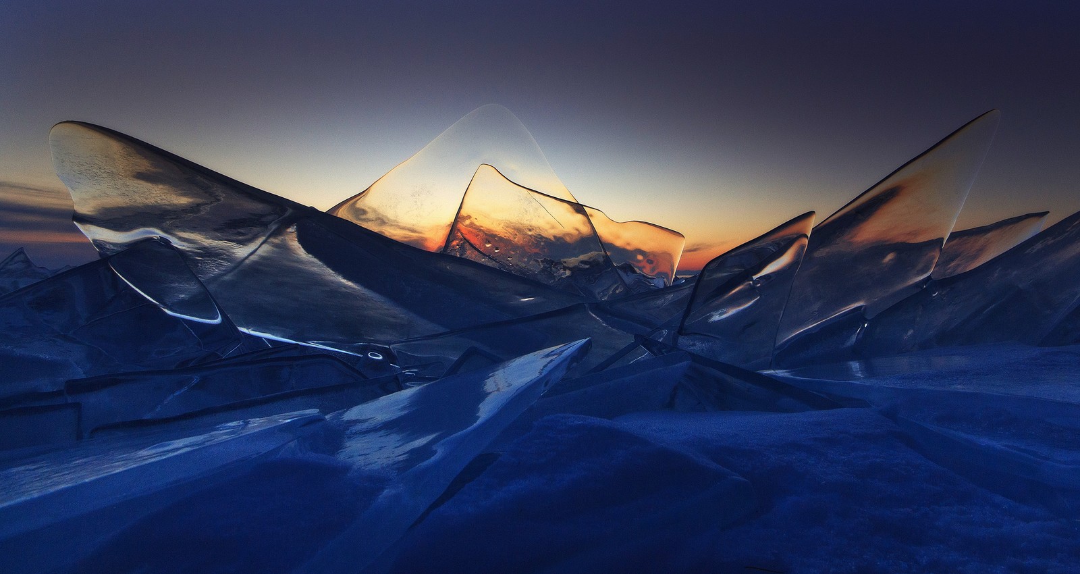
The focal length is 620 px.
Looking through the camera, the ice shard at (x=280, y=252) is about 126 cm away.
Measured from the camera, the spot at (x=788, y=265) sits behind the spot at (x=18, y=421) by 38 cm.
By my estimate, the spot at (x=97, y=204) is 120 cm from the camera.
The camera sees the spot at (x=819, y=346) at a depth of 123 cm.
